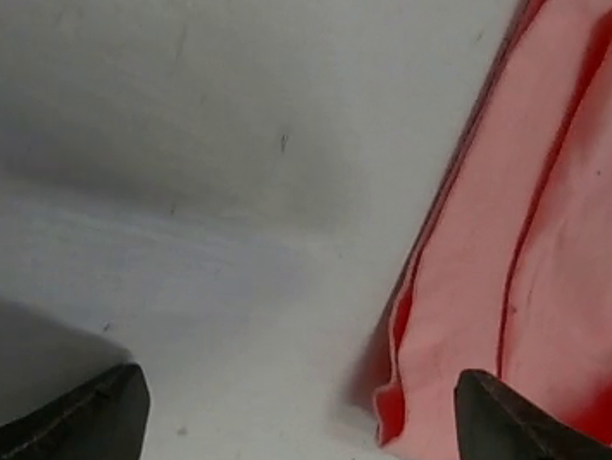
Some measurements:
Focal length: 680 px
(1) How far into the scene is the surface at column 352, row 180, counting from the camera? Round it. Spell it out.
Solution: Six inches
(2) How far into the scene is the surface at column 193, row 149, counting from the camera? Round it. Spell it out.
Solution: Five inches
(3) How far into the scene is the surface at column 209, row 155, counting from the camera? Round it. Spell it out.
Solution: Five inches
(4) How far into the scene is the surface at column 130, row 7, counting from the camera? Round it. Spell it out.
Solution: Four inches
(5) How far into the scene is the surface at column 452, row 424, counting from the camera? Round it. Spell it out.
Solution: Ten inches
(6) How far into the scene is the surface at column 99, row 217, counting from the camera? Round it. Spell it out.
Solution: Five inches
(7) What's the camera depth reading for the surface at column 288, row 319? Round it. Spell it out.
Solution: Seven inches
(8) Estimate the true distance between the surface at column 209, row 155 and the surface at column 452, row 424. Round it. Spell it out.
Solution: Six inches
